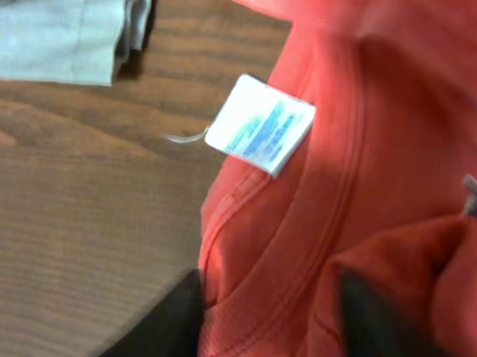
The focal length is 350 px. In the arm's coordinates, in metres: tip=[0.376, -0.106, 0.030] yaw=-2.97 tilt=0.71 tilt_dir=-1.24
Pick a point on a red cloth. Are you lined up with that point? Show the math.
Red cloth: pixel (429, 50)
Going straight down, the gripper lands at: (281, 279)
Gap right in the picture ~ 0.057 m
Gap up in the picture ~ 0.083 m
Picture right, in the arm's axes = (cos(yaw), sin(yaw)) = (cos(-2.97), sin(-2.97)) = (-0.985, -0.171)
Picture up, in the arm's axes = (-sin(yaw), cos(yaw)) = (0.171, -0.985)
Move = gap right * picture right + gap up * picture up = 0.057 * (-0.985, -0.171) + 0.083 * (0.171, -0.985) = (-0.042, -0.092) m
Target = tip + move = (0.376, -0.106) + (-0.042, -0.092) = (0.334, -0.198) m
Length of the move = sqrt((-0.042)**2 + (-0.092)**2) = 0.101 m
Lined up (within 0.02 m)? 0.101 >= 0.02, so no
